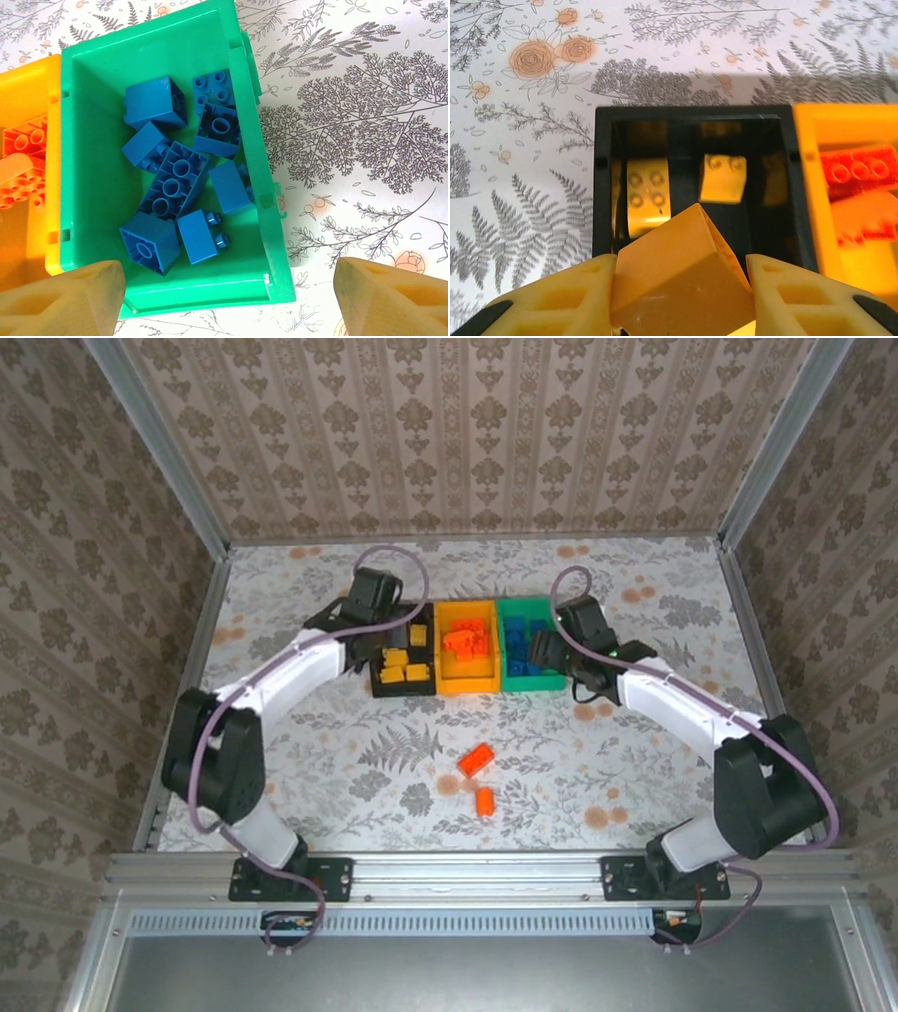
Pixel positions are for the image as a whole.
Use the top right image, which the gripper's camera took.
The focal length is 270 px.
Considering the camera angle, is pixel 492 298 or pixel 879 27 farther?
pixel 879 27

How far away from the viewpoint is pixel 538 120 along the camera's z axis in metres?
0.23

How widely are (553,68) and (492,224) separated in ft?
0.47

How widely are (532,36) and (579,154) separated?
0.13m

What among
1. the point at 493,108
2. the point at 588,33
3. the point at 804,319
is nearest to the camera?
the point at 804,319

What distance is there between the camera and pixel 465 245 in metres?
0.21

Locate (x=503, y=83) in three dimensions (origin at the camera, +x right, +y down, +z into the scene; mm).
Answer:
(-155, -76, 241)

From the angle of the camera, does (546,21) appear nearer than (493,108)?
No

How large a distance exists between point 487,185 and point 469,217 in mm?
28

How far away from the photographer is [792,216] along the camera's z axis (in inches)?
6.01

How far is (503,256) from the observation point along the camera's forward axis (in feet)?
0.68

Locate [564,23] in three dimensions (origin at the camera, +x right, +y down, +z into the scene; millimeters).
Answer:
(-109, -141, 262)

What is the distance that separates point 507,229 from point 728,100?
0.710 ft

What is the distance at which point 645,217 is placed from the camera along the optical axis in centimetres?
19.9

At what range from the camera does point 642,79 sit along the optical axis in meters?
0.25

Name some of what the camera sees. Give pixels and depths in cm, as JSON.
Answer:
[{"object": "black bin", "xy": [602, 182], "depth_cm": 14.7}]

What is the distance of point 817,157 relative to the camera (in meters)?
0.16

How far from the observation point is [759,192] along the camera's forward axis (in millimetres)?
198
